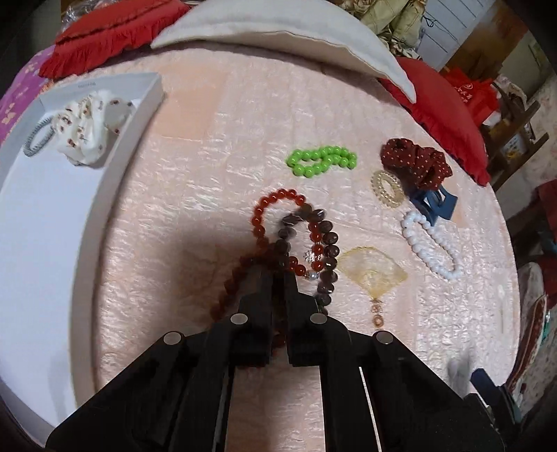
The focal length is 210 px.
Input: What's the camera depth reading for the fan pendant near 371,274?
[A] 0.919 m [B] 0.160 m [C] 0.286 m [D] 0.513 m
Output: [B] 0.160 m
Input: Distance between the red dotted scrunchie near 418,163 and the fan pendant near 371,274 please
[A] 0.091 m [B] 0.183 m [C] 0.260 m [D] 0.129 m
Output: [D] 0.129 m
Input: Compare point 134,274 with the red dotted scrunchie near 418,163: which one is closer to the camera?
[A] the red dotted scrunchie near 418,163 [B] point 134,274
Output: [B] point 134,274
